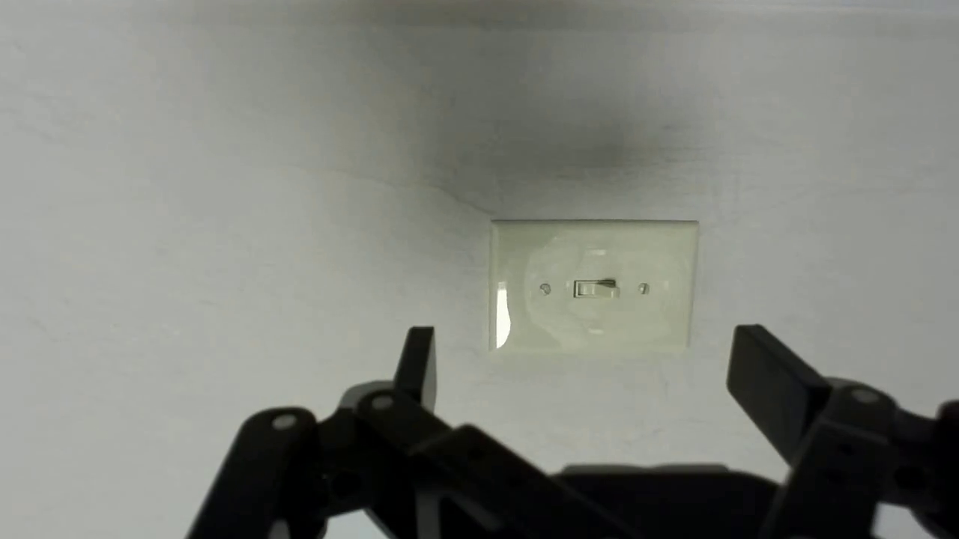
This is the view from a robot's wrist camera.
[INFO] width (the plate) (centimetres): 8
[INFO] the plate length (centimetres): 12
